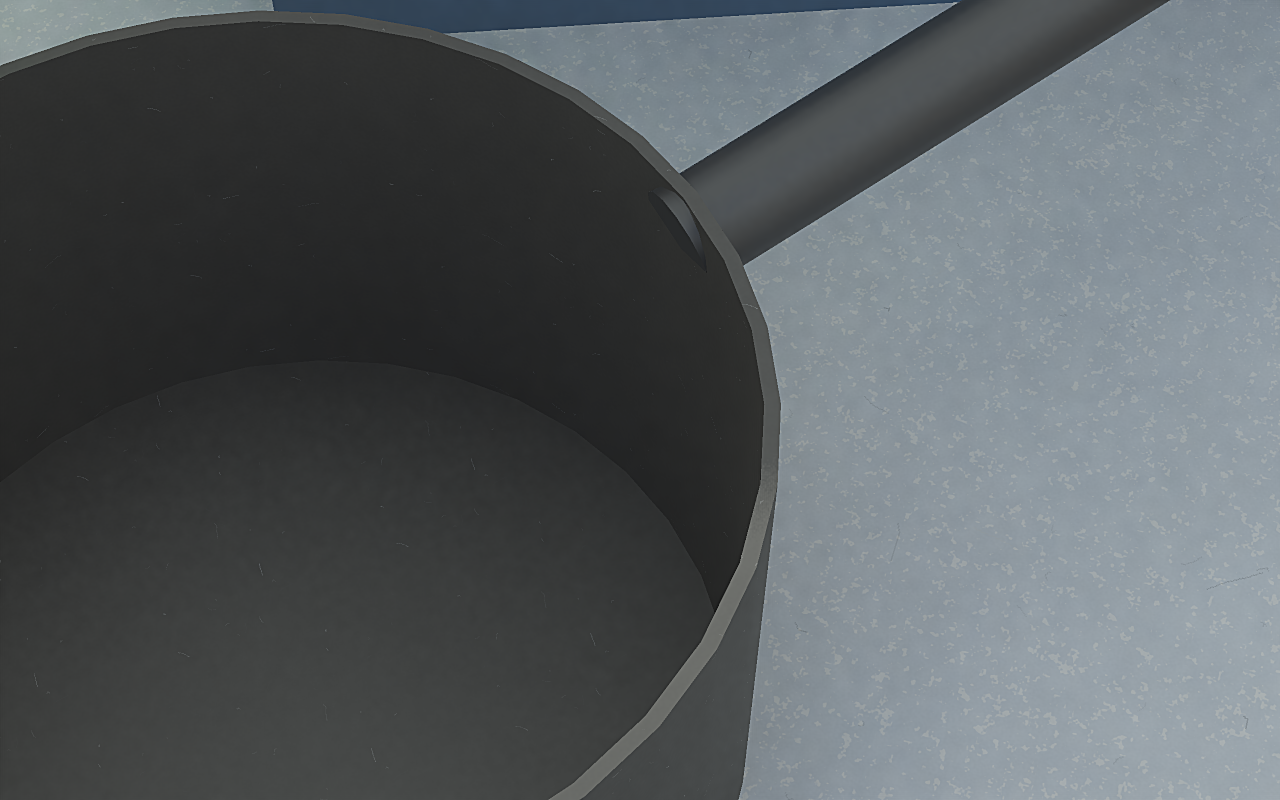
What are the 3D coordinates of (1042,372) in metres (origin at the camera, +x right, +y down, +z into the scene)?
(0.096, -0.007, 0.591)

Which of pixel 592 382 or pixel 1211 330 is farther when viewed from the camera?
pixel 1211 330

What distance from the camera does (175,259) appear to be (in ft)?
1.814

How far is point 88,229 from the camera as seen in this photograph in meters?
0.535

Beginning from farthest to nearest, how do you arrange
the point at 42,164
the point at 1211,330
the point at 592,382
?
the point at 1211,330 > the point at 592,382 > the point at 42,164

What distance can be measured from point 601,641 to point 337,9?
0.197 m

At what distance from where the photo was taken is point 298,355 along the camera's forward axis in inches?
23.13

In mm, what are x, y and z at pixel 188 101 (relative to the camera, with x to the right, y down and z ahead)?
(-94, -62, 517)

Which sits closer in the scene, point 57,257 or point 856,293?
point 57,257

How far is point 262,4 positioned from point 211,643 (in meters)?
0.198

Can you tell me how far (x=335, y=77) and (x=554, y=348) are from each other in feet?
0.272

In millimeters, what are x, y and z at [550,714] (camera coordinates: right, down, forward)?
(-19, 68, 535)

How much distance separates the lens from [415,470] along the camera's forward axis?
0.571 meters

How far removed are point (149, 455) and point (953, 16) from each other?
8.43 inches

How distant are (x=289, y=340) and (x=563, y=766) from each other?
126 millimetres

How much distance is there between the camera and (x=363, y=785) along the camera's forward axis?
0.525m

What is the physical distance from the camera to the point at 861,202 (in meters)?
0.622

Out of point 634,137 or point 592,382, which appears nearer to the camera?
point 634,137

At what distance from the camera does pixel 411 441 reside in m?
0.576

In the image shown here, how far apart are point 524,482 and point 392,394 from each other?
0.040 m

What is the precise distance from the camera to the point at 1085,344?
0.596 meters

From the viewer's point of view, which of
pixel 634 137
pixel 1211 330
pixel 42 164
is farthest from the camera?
pixel 1211 330

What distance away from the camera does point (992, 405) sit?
58.6 cm
